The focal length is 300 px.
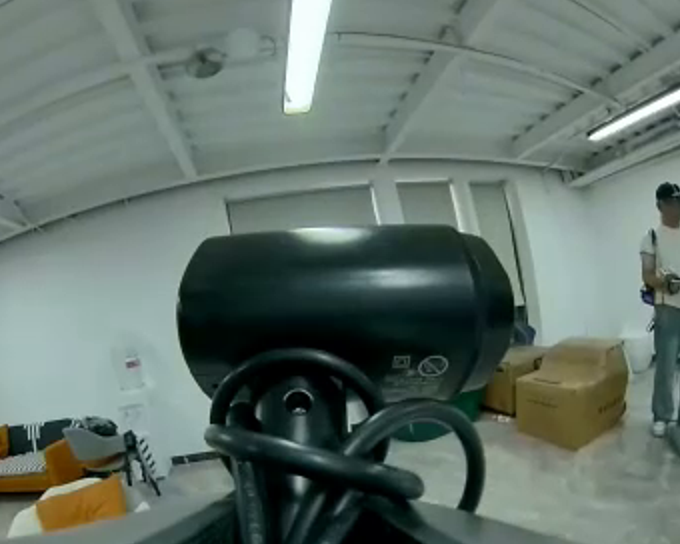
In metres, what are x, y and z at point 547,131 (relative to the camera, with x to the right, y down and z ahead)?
(2.309, -1.663, 3.127)

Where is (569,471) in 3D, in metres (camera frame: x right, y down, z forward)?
(1.580, 1.198, 1.501)

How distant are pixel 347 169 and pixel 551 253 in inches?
112.67

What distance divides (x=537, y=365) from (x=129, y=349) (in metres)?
3.96

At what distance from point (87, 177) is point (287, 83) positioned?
211.9 cm

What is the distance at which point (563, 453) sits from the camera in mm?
1733

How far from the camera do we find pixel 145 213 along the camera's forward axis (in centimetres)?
276.6

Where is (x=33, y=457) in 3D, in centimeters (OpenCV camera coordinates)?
(-295.2, 160.8, 165.9)

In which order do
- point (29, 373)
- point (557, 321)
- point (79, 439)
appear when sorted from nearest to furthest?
point (79, 439) < point (29, 373) < point (557, 321)

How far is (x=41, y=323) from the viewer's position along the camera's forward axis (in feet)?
7.40

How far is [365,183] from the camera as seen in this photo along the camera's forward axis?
11.267ft

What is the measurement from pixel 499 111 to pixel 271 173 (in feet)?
8.02

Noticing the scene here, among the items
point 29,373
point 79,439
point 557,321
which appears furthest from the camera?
point 557,321

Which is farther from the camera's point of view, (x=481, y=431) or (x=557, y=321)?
(x=557, y=321)

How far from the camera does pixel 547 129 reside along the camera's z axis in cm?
312.1

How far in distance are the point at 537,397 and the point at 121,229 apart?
4.08 metres

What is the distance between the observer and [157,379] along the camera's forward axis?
8.048 ft

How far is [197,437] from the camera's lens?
2425 millimetres

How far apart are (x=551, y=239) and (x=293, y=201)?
3.38 meters

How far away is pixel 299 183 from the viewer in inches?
127.19

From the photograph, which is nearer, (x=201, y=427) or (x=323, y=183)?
(x=201, y=427)

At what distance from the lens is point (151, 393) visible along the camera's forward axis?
240.4 centimetres

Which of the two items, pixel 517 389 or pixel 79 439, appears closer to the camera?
pixel 79 439
